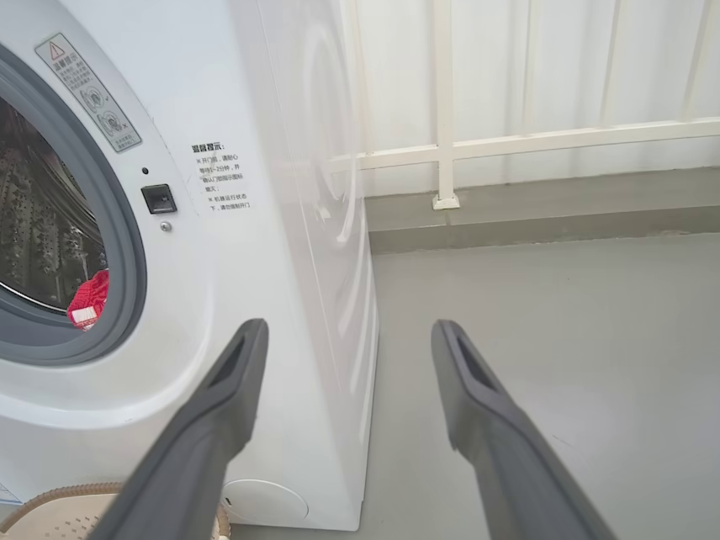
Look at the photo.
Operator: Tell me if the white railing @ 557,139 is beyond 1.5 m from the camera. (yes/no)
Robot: no
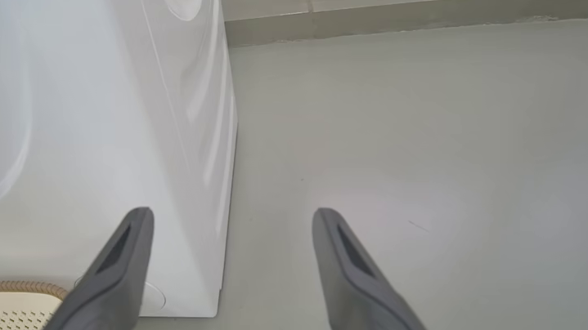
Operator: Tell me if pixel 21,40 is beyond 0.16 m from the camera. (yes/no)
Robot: yes
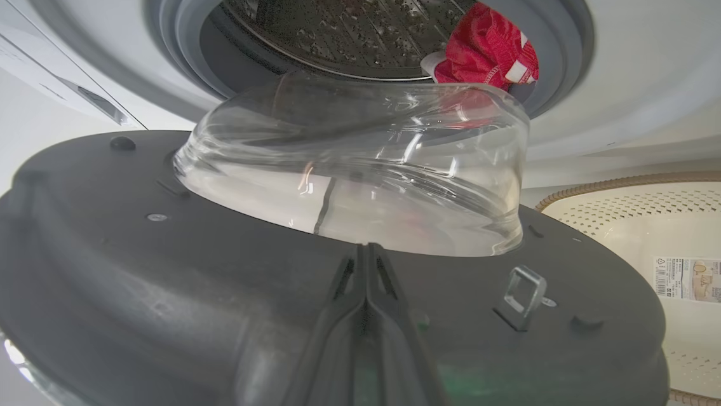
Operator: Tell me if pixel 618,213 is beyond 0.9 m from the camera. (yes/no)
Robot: no
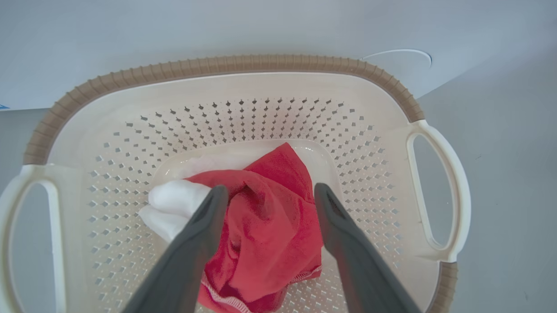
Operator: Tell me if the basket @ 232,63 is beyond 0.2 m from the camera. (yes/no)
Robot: no
